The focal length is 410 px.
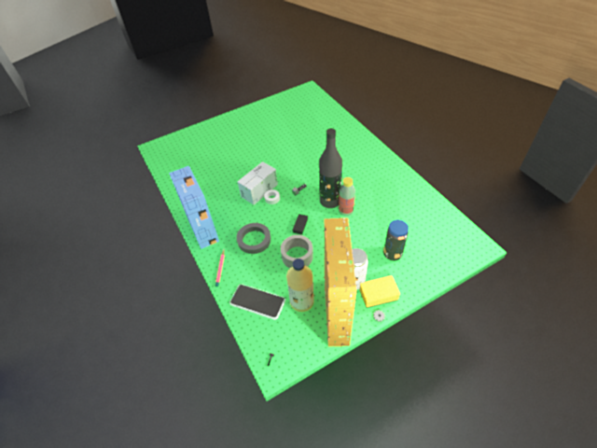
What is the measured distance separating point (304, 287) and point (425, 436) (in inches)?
36.82

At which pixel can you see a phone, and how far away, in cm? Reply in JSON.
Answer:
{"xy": [257, 301], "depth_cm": 119.8}

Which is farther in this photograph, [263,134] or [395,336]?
[395,336]

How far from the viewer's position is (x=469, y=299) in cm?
192.0

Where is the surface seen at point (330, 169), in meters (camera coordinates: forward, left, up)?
(1.278, -0.100, 0.169)

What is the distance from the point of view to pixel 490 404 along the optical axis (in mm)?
1628

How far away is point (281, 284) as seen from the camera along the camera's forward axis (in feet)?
4.072

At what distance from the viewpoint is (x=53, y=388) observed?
5.768 feet

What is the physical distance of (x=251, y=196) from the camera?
1.417 m

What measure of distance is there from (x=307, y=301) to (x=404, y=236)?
1.088 feet

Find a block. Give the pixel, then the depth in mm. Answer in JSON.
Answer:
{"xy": [300, 224], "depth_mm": 1359}

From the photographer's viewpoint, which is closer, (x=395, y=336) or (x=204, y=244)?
(x=204, y=244)

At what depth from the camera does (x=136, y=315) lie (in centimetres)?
195.5

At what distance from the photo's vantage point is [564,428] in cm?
156.1

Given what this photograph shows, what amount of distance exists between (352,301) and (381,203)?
0.583 meters

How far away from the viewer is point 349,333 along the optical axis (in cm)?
104.7

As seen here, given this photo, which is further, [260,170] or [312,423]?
[312,423]

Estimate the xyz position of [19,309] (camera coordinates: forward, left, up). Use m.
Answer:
(2.011, 1.360, -0.415)

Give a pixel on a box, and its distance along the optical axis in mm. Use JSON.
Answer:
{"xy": [339, 281], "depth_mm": 879}

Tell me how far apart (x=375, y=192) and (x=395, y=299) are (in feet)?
1.410
